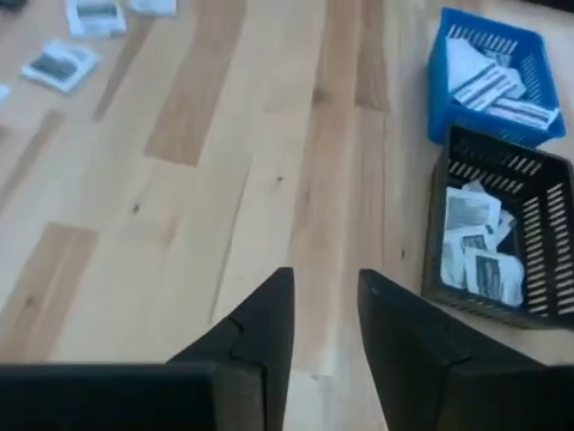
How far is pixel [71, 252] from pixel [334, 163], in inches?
8.6 inches

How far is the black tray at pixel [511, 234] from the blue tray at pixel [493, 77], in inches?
6.3 inches

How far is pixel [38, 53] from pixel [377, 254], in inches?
13.9 inches

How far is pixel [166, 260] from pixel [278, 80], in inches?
8.5 inches

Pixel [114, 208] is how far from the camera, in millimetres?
292 millimetres

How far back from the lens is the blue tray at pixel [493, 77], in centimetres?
38.1 centimetres

